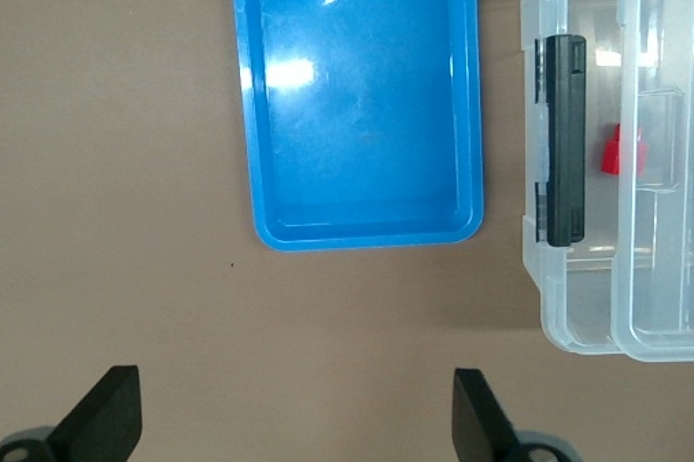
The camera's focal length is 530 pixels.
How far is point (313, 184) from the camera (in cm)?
64.3
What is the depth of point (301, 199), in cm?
64.7
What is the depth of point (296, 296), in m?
0.667
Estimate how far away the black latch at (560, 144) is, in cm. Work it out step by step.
Physical span ≈ 17.6 cm
Edges: (560, 34), (560, 246)
Span in pixels = 246 - 34 = 212 px
Depth = focal length * physical span / span in pixels = 530 * 17.6 / 212 = 44.0 cm
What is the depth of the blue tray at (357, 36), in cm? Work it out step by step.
Physical span ≈ 26.5 cm
Edges: (243, 103), (477, 88)
Span in pixels = sqrt((477 - 243)^2 + (103 - 88)^2) = 234 px
Depth = focal length * physical span / span in pixels = 530 * 26.5 / 234 = 60.0 cm
